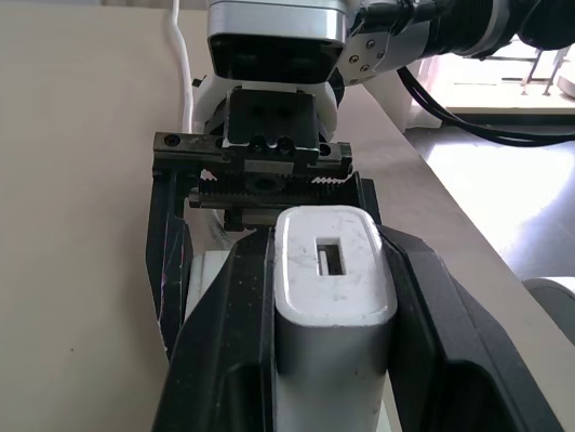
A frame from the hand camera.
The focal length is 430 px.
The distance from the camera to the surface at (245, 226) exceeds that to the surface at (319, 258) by 10.3 cm.
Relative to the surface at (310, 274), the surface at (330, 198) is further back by 9.5 cm.
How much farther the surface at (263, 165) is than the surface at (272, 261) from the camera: 7.3 cm.
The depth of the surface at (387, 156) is 30.3 cm.
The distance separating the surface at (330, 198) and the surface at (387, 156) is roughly 14.3 cm.
